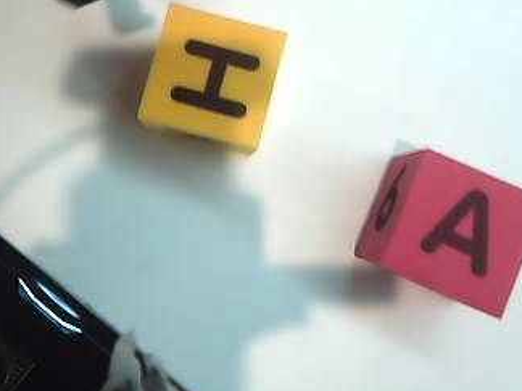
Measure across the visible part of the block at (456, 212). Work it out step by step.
Physical size ≈ 4.9 cm
Edges: (426, 285), (474, 169)
Size in pixels = √((474 − 426)² + (285 − 169)²) = 126 px
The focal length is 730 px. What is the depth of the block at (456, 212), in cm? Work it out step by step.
Depth = focal length × physical size ÷ size in pixels = 730 × 4.9 ÷ 126 = 28.4 cm
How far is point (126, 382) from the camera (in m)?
0.094
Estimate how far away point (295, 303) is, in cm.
33.1
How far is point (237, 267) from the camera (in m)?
0.333
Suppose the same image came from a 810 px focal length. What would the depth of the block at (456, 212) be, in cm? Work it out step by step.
Depth = focal length × physical size ÷ size in pixels = 810 × 4.9 ÷ 126 = 31.5 cm
